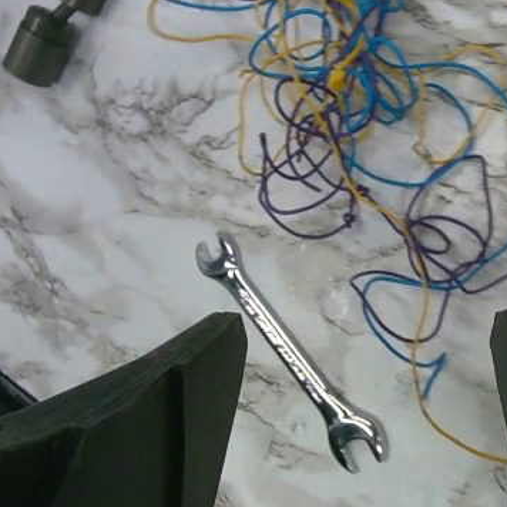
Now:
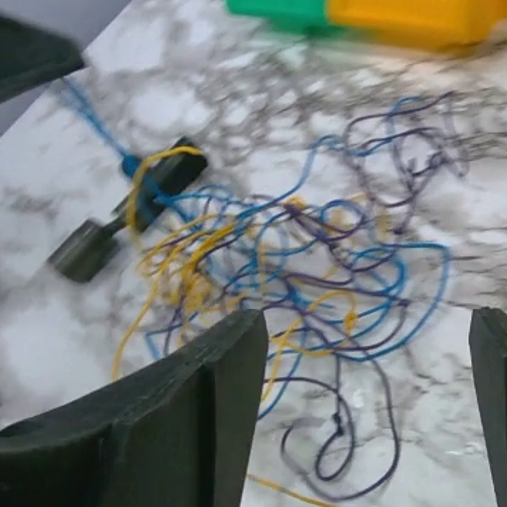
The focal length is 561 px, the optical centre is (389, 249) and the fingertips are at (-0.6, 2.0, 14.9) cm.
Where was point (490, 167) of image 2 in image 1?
out of view
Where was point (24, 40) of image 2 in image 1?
out of view
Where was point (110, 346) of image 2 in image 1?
[111, 156]
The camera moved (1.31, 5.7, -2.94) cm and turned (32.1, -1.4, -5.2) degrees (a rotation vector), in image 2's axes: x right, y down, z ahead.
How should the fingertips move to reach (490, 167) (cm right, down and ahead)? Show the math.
In image 1: out of view, so can't triangulate
Estimated depth ~ 32.4 cm
Right of the camera = (x - centre x) * depth / focal length = (490 - 389) * 32.4 / 561 = 5.8 cm
Down from the camera = (y - centre y) * depth / focal length = (167 - 249) * 32.4 / 561 = -4.7 cm
From the fingertips = (right, down, depth) - fingertips = (5.8, -4.7, 32.4) - (-0.6, 2.0, 14.9) = (6.4, -6.7, 17.5) cm
If I closed now, would that point be between the fingertips? no
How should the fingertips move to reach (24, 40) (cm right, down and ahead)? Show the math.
In image 1: out of view, so can't triangulate
Estimated depth ~ 24.2 cm
Right of the camera ~ -16.0 cm
Down from the camera ~ -9.1 cm
From the fingertips = (right, down, depth) - fingertips = (-16.0, -9.1, 24.2) - (-0.6, 2.0, 14.9) = (-15.4, -11.1, 9.3) cm
If I closed now, would that point be between the fingertips? no
